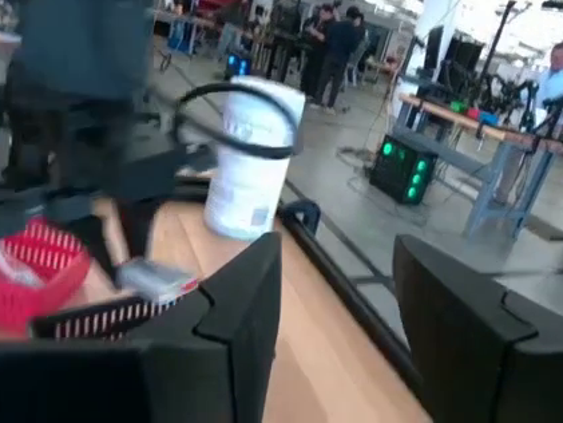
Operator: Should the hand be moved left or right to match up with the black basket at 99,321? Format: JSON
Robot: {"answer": "left"}
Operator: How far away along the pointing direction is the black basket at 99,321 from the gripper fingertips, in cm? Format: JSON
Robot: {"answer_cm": 19.0}
